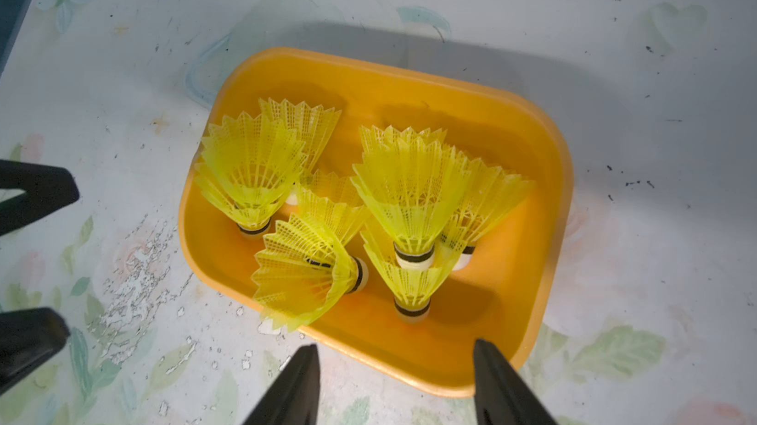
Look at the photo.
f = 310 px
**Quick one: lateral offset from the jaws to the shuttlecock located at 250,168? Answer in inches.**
left 3.9

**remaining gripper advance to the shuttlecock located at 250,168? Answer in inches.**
5.4

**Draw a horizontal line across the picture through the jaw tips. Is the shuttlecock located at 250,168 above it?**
yes

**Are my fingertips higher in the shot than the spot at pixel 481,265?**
no

